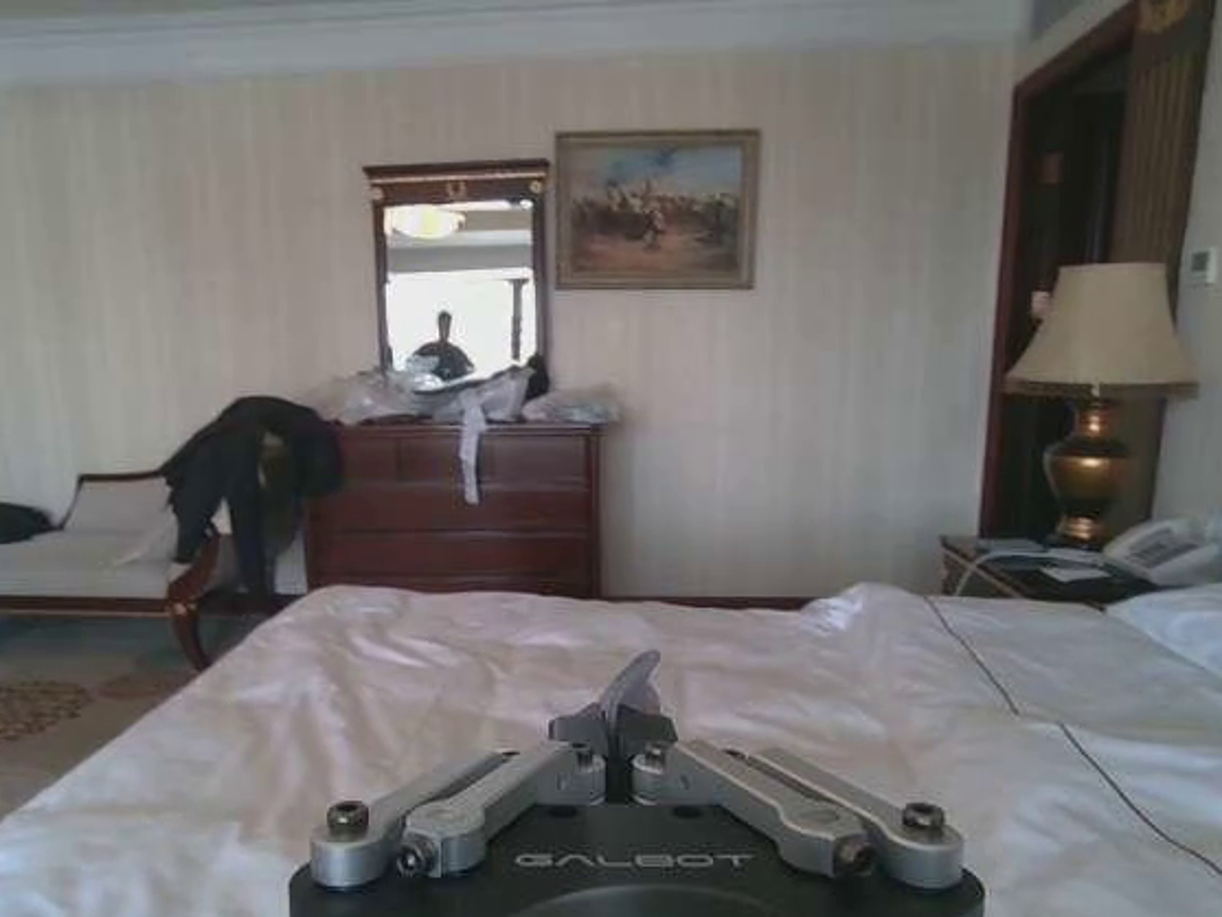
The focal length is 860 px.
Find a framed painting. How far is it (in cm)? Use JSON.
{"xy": [659, 209], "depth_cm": 348.4}
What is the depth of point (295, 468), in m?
3.229
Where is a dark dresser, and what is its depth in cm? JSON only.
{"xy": [453, 512], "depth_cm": 330.6}
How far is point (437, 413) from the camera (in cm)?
331.4
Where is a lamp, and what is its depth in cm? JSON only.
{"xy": [1100, 374], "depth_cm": 208.7}
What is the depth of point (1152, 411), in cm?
235.8
